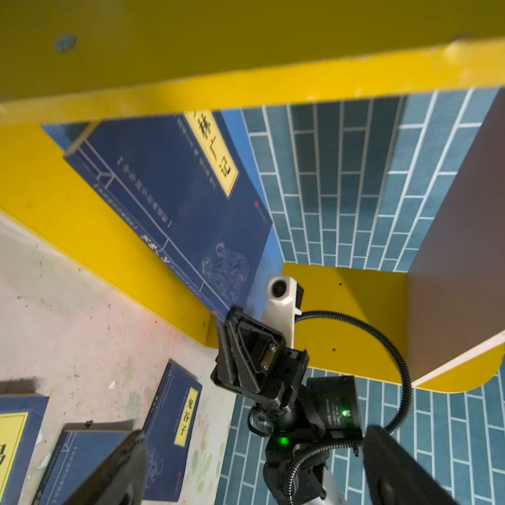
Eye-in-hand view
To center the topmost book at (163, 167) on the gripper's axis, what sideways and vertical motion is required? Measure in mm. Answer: It's 59 mm left and 62 mm up in the gripper's frame.
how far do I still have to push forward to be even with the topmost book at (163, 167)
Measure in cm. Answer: The topmost book at (163, 167): 12 cm.
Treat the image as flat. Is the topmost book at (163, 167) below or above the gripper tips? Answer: The topmost book at (163, 167) appears above the gripper tips in the image.
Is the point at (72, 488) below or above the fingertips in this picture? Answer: In the picture, the point at (72, 488) is below the fingertips.
